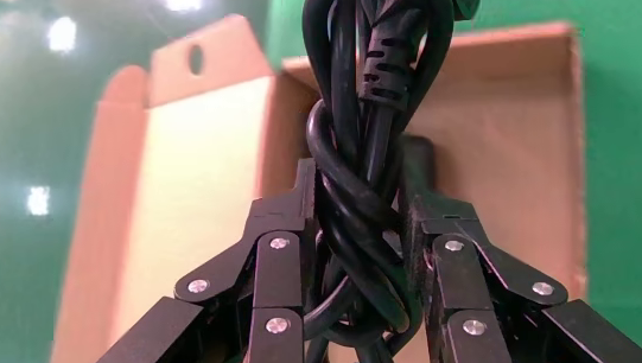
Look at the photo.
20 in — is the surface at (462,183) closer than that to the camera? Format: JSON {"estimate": true}
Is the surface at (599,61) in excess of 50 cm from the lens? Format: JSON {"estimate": false}
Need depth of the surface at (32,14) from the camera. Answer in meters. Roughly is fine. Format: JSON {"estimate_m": 0.56}
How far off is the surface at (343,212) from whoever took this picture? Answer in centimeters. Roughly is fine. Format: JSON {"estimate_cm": 14}
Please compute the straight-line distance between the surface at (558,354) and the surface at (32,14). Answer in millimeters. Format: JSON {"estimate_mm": 623}
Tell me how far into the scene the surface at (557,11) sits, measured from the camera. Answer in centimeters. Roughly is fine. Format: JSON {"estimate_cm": 29}
